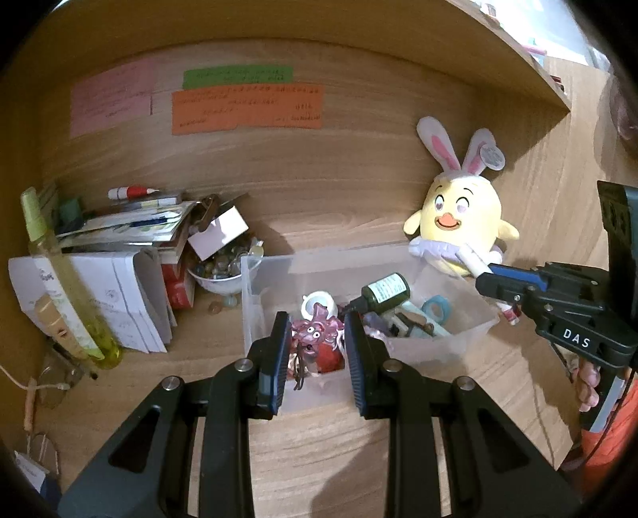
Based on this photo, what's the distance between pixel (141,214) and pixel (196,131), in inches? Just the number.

5.3

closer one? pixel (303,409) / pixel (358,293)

pixel (303,409)

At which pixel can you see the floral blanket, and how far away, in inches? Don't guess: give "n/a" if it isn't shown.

n/a

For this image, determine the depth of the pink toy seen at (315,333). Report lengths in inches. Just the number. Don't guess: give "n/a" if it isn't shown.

9.3

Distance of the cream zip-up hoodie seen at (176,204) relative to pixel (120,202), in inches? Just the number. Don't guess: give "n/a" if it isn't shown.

n/a

